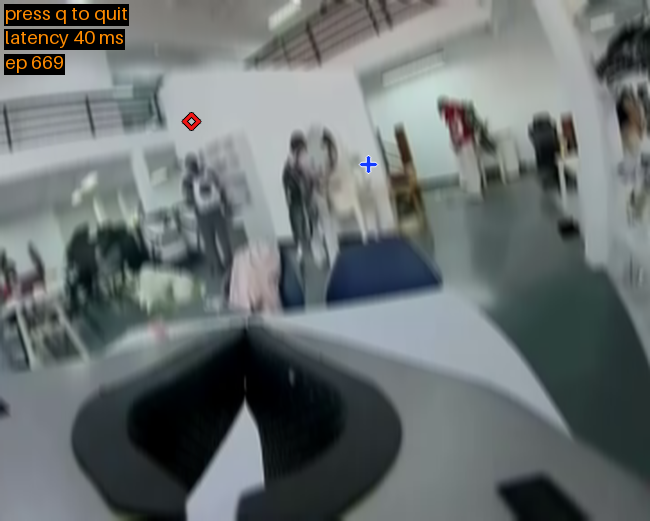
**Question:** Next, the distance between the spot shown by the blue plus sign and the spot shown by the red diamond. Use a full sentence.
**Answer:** The segment joining the spot shown by the blue plus sign and the spot shown by the red diamond has a length of 3.19m.

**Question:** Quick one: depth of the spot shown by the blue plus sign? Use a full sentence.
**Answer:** Relative to the camera, the spot shown by the blue plus sign sits at a depth of 3.01m.

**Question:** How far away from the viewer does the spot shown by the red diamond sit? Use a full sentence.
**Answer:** In this image, the depth of the spot shown by the red diamond is roughly 3.86m.

